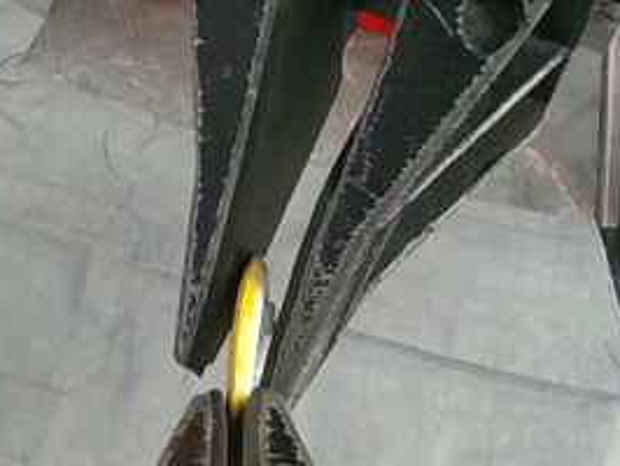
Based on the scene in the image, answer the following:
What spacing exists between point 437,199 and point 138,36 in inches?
16.10

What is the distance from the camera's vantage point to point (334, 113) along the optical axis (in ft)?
1.830

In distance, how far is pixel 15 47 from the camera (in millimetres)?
516

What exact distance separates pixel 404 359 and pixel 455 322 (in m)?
0.040

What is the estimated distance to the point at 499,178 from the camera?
0.566 meters

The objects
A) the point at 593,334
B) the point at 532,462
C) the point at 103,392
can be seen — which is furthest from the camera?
the point at 593,334

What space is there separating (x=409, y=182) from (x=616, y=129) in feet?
1.640

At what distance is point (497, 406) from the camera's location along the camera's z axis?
486 mm

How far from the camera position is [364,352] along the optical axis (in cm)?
48.1

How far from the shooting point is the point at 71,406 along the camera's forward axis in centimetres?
42.9

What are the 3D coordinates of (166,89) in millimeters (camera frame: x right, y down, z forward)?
(-84, -82, 533)

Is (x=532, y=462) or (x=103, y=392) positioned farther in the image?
(x=532, y=462)

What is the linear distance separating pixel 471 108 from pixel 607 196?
18.59 inches

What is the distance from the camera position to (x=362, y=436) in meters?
0.460

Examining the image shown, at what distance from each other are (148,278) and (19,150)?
0.101 metres

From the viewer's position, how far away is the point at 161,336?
45.6cm

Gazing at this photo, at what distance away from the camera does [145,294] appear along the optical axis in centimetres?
46.5

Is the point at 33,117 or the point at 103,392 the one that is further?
the point at 33,117

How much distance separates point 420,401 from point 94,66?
0.264m

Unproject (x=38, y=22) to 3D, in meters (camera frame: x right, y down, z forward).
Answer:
(-0.157, -0.121, 0.527)

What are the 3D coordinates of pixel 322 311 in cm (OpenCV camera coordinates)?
(0.2, 1.3, 14.8)

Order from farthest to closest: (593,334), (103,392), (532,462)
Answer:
(593,334)
(532,462)
(103,392)
